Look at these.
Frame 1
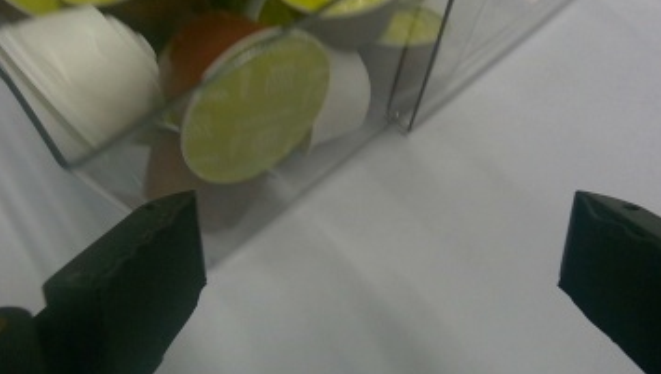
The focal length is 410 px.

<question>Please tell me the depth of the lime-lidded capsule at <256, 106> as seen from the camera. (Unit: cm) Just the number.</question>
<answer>11.6</answer>
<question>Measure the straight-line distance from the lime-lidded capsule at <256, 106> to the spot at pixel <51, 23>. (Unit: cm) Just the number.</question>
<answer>7.1</answer>
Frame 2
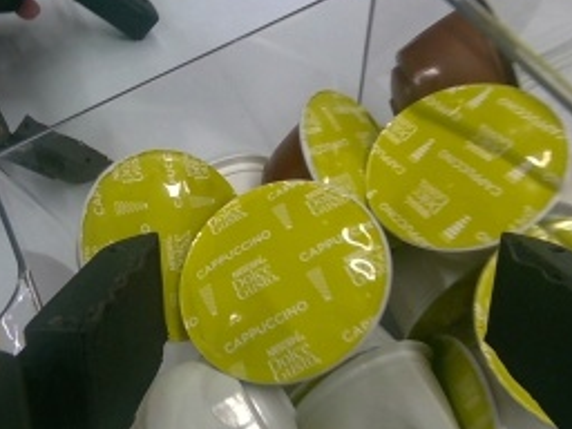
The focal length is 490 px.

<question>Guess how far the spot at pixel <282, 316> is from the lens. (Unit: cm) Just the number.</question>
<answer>11.1</answer>
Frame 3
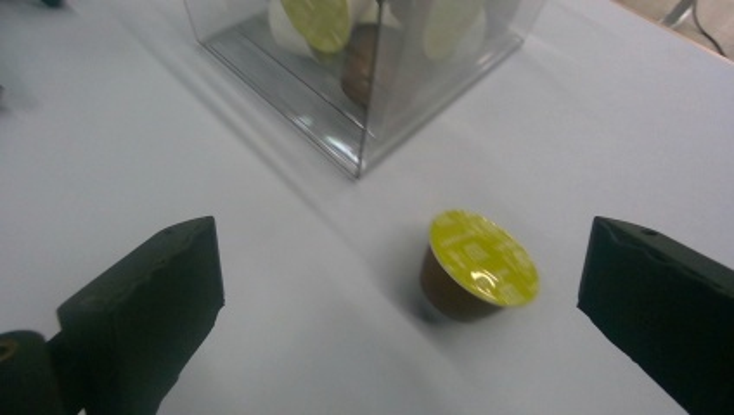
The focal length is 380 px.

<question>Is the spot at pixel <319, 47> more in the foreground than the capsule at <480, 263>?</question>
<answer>no</answer>
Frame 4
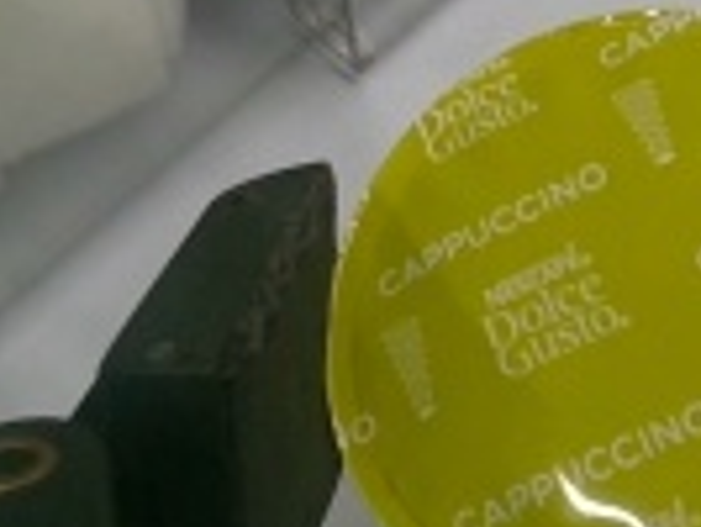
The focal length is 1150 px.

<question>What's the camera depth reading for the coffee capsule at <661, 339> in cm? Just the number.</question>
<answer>7.2</answer>
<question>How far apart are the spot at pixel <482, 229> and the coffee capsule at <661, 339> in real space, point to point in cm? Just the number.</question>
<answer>1.5</answer>
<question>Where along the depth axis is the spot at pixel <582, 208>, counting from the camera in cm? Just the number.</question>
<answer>7.7</answer>
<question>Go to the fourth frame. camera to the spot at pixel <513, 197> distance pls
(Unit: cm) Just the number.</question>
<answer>7.9</answer>
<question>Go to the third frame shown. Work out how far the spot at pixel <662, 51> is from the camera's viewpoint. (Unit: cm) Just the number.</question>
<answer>30.8</answer>
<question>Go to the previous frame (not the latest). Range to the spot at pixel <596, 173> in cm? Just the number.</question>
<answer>23.7</answer>
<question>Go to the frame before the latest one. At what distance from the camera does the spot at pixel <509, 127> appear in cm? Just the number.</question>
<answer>24.9</answer>
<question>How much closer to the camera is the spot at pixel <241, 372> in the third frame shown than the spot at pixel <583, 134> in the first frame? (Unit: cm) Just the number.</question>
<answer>4.8</answer>
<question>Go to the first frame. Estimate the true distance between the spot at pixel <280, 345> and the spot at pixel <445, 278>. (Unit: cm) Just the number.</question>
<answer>7.5</answer>
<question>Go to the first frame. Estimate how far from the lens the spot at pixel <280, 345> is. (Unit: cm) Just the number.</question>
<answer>16.1</answer>
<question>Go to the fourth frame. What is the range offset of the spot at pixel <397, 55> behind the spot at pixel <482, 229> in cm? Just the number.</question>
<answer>11.7</answer>
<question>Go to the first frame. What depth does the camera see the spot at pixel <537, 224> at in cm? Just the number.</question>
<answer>18.7</answer>
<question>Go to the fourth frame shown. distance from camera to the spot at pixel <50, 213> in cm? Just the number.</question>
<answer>19.2</answer>
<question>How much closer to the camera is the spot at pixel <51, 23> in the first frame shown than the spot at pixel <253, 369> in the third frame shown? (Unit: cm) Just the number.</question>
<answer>3.9</answer>
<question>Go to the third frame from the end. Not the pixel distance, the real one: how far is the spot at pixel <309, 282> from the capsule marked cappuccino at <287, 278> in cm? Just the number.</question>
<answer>0.6</answer>
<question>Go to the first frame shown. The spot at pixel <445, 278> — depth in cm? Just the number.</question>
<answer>17.5</answer>
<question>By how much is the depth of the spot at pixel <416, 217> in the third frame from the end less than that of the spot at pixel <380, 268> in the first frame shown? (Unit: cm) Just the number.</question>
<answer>4.6</answer>
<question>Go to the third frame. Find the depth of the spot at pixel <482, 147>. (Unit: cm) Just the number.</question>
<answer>23.8</answer>
